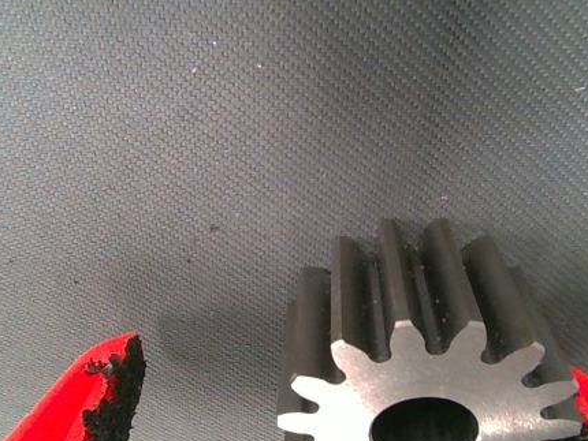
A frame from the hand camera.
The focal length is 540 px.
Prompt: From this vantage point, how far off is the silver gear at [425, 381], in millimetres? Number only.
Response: 70

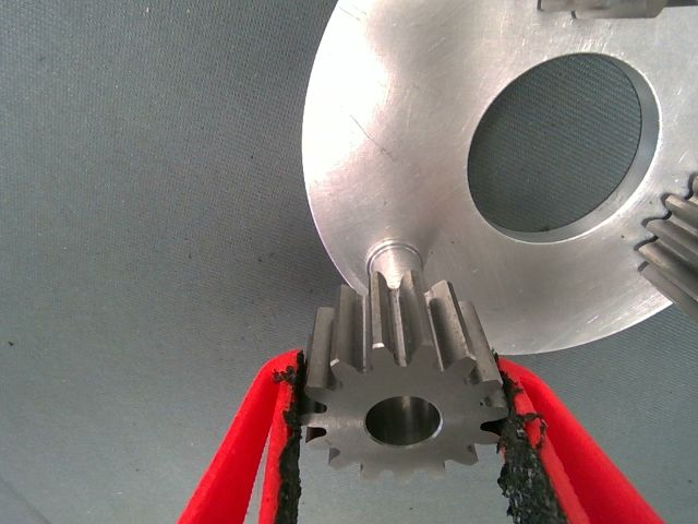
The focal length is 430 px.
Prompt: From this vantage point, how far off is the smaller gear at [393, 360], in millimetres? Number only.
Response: 76

